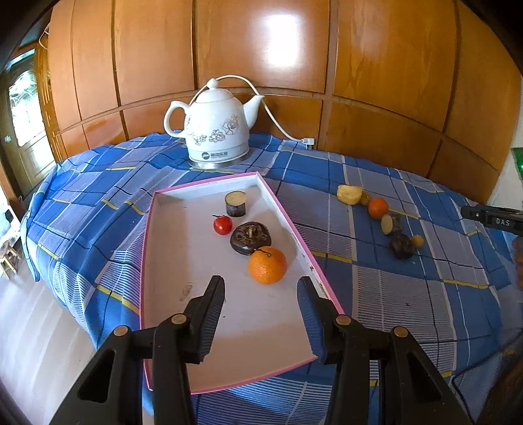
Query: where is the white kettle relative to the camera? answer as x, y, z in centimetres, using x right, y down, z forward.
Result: (-8.7, -20.4, 36.0)
